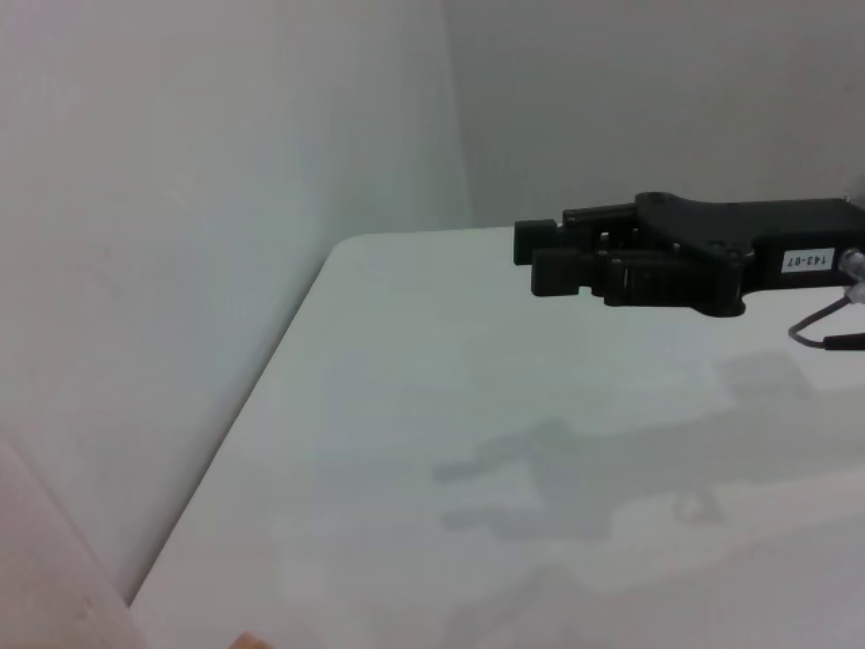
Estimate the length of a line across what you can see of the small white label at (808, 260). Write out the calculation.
Actual span: about 2.0 cm
Edges: (783, 262), (833, 259)
Apparent span = sqrt((833 - 783)^2 + (262 - 259)^2) = 50 px
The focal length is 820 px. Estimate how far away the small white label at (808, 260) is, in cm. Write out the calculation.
Depth = focal length * actual span / apparent span = 820 * 2.0 / 50 = 32.8 cm
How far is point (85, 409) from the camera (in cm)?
40.3
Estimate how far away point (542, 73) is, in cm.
99.2
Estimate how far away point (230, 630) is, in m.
0.387
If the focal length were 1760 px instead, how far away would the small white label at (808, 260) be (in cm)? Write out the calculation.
Depth = focal length * actual span / apparent span = 1760 * 2.0 / 50 = 70.4 cm
